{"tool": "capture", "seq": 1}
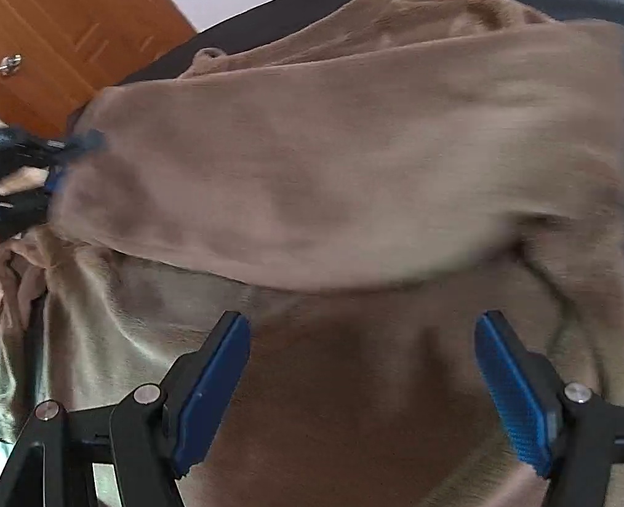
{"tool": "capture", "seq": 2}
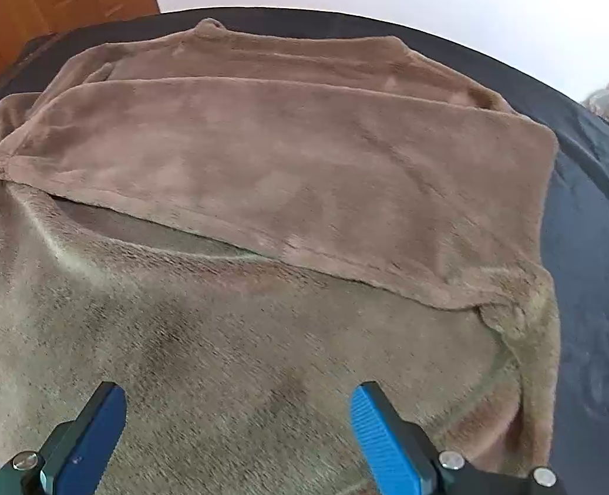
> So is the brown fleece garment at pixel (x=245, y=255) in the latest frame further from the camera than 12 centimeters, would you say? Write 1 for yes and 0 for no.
1
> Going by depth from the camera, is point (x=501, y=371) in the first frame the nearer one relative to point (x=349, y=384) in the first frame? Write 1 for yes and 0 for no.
1
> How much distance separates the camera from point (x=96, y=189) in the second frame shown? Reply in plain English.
Relative to the camera, point (x=96, y=189) in the second frame shown sits at a depth of 21.2 centimeters.
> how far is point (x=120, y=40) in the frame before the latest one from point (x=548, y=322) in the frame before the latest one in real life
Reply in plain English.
The Euclidean distance from point (x=548, y=322) in the frame before the latest one to point (x=120, y=40) in the frame before the latest one measures 161.8 centimeters.
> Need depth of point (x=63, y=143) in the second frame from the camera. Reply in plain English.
From where the picture was taken, point (x=63, y=143) in the second frame is about 24.0 centimeters away.
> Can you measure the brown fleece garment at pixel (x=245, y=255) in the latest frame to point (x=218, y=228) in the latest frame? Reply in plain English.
The brown fleece garment at pixel (x=245, y=255) in the latest frame and point (x=218, y=228) in the latest frame are 2.2 centimeters apart.
